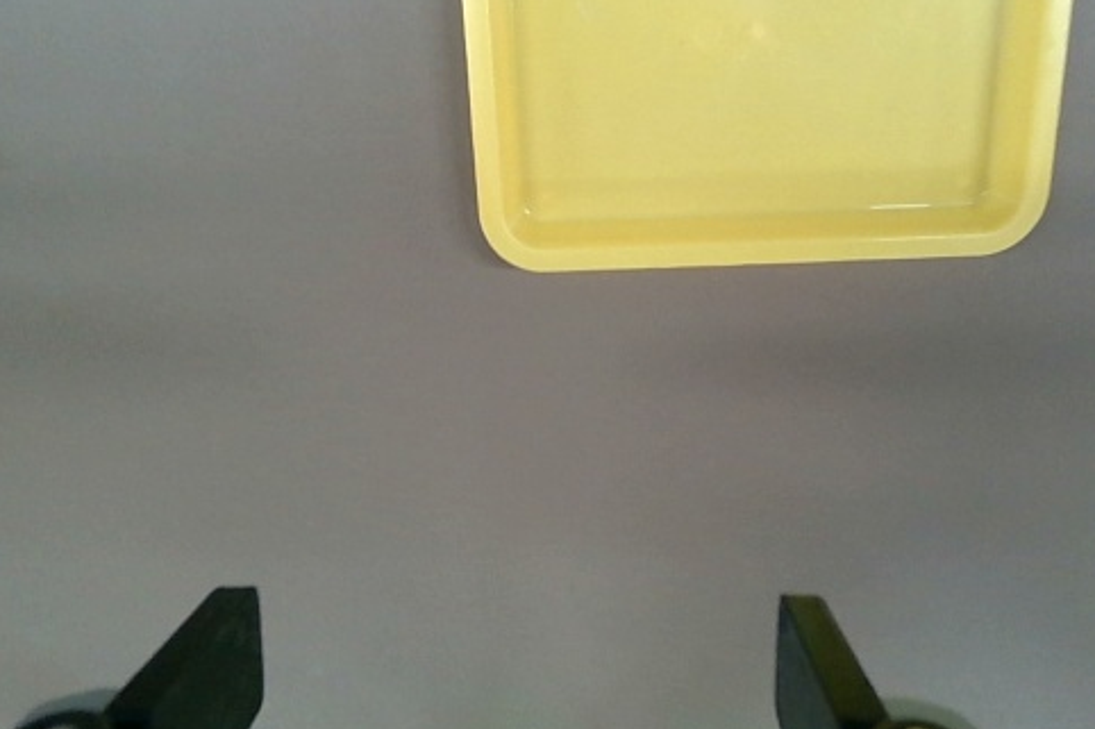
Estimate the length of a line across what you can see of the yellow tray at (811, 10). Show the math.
Real size ~ 33.4 cm
Endpoints: (466, 25), (1070, 0)
Apparent size = sqrt((1070 - 466)**2 + (25 - 0)**2) = 605 px
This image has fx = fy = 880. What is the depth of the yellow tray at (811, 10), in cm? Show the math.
Distance = focal length * real size / apparent size = 880 * 33.4 / 605 = 48.6 cm
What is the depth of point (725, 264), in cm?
52.8
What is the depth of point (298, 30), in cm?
51.0
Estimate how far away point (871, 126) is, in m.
0.526
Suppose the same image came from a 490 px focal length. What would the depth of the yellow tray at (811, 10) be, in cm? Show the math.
Distance = focal length * real size / apparent size = 490 * 33.4 / 605 = 27.1 cm
